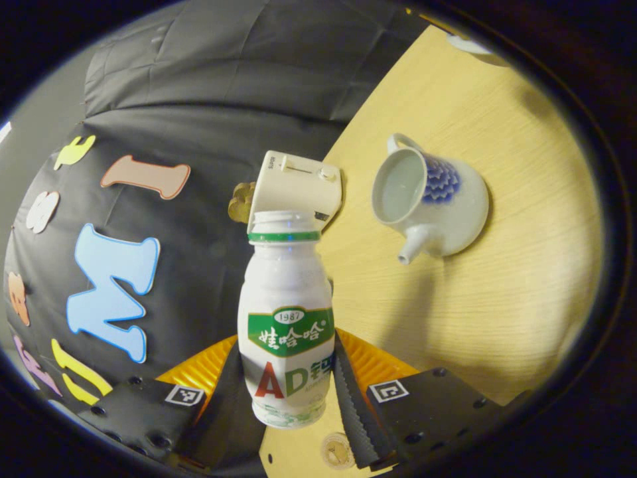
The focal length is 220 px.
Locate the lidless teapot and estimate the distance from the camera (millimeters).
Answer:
(428, 199), 117 millimeters

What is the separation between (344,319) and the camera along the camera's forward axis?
31.2cm

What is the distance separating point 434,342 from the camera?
0.459ft

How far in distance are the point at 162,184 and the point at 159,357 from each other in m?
0.571

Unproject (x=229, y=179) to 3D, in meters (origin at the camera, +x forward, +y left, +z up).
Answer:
(0.583, 0.262, 0.206)

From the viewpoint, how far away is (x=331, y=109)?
65.0 cm

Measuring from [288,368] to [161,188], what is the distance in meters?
0.664

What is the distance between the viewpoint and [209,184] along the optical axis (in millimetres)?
559

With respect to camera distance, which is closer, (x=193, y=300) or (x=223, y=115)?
(x=193, y=300)

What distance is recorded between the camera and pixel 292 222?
101mm

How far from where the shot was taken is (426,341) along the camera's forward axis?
0.149 m

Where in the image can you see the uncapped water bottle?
(286, 312)

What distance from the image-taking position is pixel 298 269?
99mm

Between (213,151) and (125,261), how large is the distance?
0.492 metres

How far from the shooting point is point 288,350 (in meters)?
0.090

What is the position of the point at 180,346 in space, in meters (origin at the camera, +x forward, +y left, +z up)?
(0.388, 0.330, -0.309)

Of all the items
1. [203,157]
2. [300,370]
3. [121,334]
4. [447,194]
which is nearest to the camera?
[300,370]

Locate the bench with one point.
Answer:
[494,265]

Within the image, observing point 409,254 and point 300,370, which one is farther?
point 409,254

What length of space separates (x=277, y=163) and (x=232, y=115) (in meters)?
0.463
